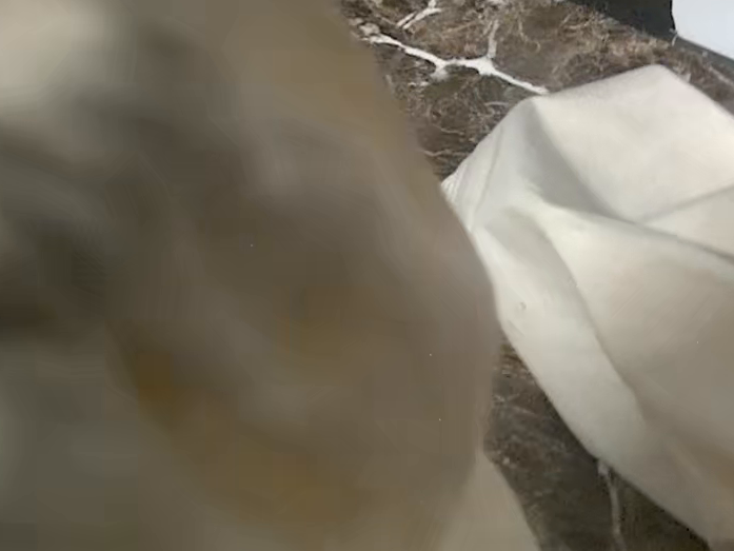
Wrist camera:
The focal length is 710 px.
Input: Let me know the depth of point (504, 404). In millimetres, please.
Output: Depth: 301mm.
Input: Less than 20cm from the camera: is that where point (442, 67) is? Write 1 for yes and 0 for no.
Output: 0
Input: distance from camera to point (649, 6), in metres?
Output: Around 0.463m.
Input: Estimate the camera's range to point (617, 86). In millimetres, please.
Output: Roughly 285mm from the viewpoint.
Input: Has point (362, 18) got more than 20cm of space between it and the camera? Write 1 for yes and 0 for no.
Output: 1
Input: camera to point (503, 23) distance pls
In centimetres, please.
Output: Its depth is about 46.3cm.
